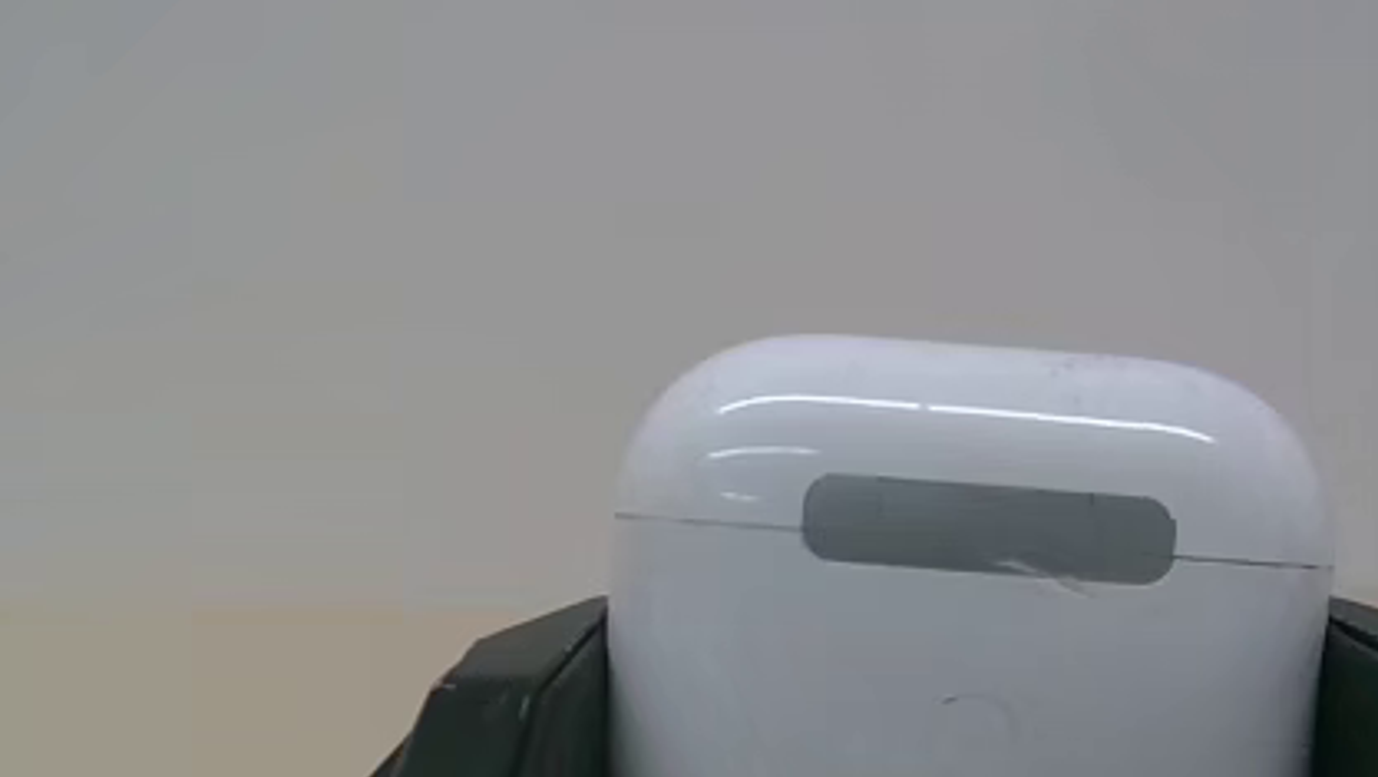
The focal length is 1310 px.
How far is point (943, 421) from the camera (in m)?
0.087
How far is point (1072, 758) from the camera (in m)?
0.087
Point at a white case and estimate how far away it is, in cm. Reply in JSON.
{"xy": [969, 619], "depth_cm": 8.7}
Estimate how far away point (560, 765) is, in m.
0.081
